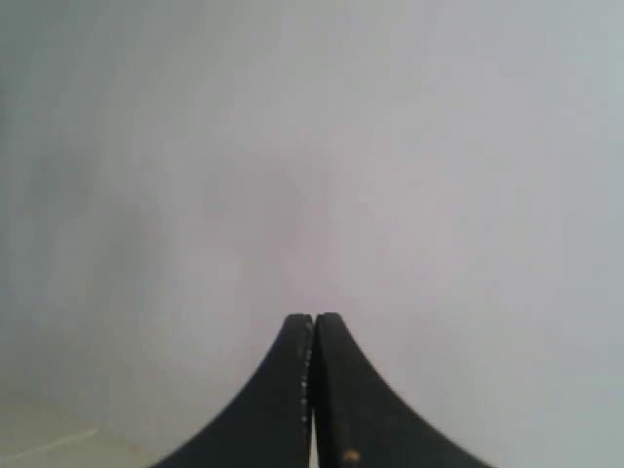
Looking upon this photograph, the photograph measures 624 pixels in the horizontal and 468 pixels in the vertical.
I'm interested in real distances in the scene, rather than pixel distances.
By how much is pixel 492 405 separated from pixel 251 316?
257 mm

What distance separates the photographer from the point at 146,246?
1.928 feet

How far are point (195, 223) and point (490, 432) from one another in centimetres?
37.2

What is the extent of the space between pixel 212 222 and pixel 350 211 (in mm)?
167

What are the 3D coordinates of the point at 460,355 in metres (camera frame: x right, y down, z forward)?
(0.140, 0.131, 0.450)

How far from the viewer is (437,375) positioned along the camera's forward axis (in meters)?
0.458

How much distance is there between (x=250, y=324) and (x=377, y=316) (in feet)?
0.483

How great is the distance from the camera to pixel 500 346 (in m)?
0.437

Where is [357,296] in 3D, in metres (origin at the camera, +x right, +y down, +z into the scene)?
(0.047, 0.083, 0.487)

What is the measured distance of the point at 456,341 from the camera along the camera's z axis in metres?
0.451

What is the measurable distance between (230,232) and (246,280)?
5.7 cm

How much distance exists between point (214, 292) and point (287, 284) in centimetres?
9.4

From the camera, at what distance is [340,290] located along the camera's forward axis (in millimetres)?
494

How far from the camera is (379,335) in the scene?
47.9 cm

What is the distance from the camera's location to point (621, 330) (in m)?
0.400

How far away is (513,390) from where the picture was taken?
1.423 feet

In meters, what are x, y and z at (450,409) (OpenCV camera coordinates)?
(0.131, 0.182, 0.453)

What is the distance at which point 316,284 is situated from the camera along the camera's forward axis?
50.4 centimetres
